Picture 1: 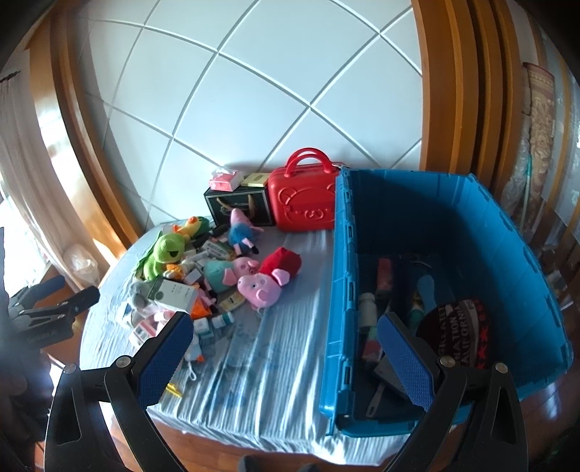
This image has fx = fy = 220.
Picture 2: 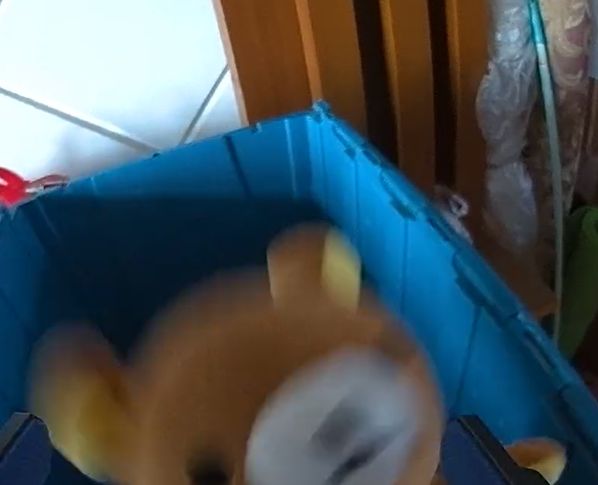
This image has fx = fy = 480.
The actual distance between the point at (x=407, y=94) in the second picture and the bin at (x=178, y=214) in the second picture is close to 494 mm.
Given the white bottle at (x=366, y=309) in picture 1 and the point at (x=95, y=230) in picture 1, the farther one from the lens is the point at (x=95, y=230) in picture 1.
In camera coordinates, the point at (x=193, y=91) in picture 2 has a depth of 830 mm.
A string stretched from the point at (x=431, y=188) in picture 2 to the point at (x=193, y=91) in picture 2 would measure 511 mm.
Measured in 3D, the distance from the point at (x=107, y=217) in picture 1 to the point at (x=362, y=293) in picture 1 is 1302 mm.
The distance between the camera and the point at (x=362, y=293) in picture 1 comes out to 605 mm.
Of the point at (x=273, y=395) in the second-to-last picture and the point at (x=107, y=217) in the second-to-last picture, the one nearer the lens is the point at (x=273, y=395) in the second-to-last picture.
